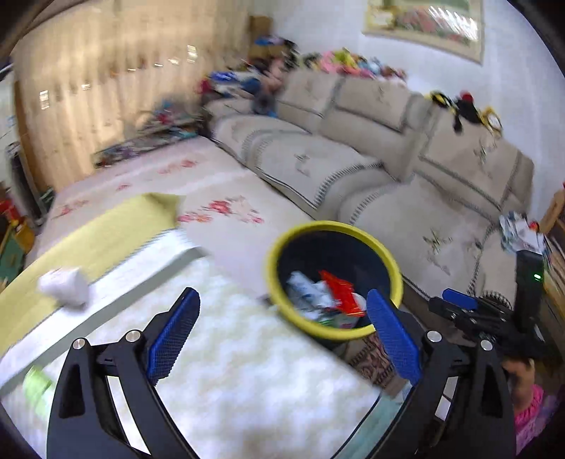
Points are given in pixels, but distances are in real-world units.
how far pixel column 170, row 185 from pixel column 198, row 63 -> 177.8 centimetres
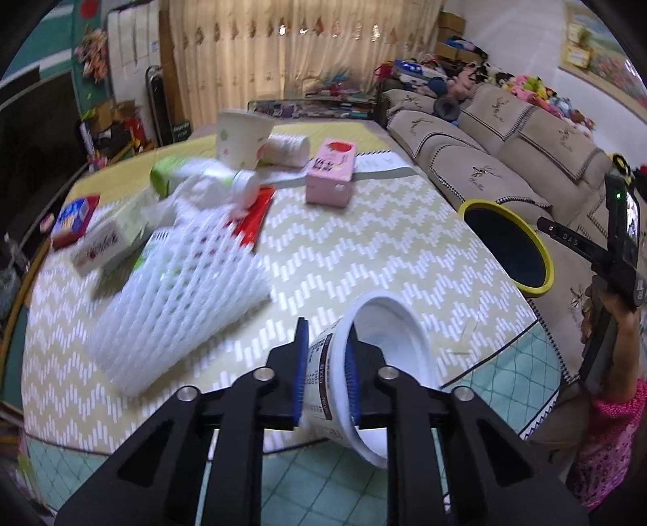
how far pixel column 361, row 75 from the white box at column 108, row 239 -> 304.4 centimetres
